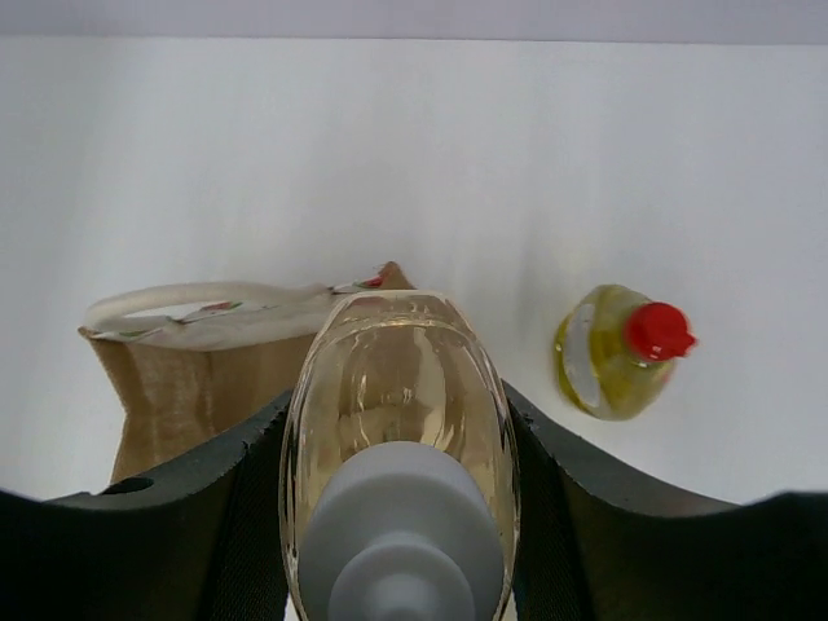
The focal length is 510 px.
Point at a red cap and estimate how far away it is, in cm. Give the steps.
Position in the image: (656, 330)
Edges: (660, 303), (660, 360)
Size in the image = 360 − 303 = 57 px
Physical size ≈ 2.8 cm
Depth = focal length × physical size ÷ size in the image = 510 × 2.8 ÷ 57 = 25.1 cm
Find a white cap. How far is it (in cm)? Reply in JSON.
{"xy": [401, 542], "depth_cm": 7.3}
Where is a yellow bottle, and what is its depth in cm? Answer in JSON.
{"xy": [619, 343], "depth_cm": 27.0}
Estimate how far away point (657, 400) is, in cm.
42.7
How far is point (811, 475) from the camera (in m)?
0.402
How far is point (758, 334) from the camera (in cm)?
42.6
